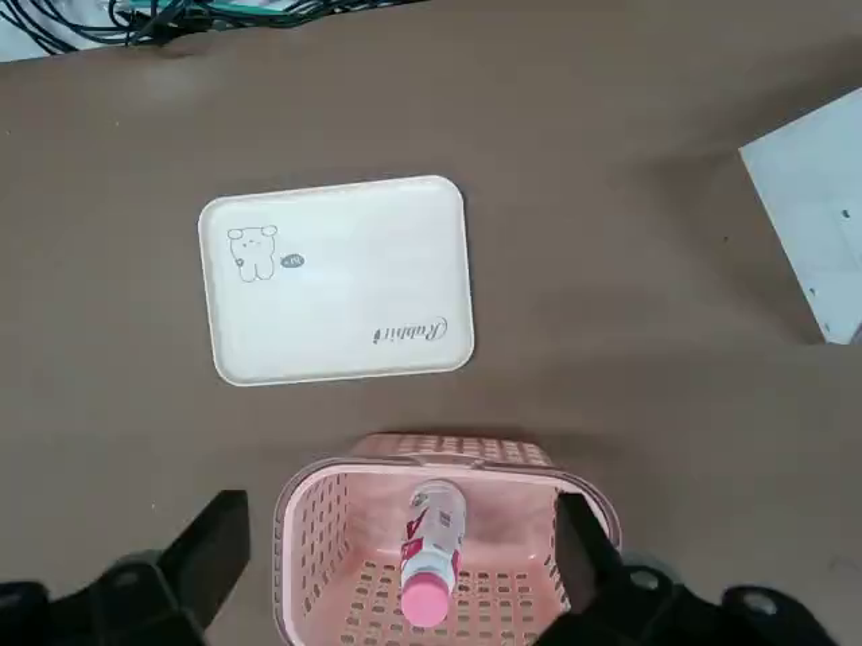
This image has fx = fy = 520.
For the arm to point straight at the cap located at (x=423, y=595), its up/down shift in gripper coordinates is 20 centimetres down.
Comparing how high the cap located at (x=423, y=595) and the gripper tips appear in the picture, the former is lower.
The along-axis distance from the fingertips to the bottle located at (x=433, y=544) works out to 29 centimetres.
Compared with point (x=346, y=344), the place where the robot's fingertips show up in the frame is lower.
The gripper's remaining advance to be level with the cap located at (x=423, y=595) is 24 centimetres.
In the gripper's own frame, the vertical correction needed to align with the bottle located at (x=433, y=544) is 18 centimetres down.
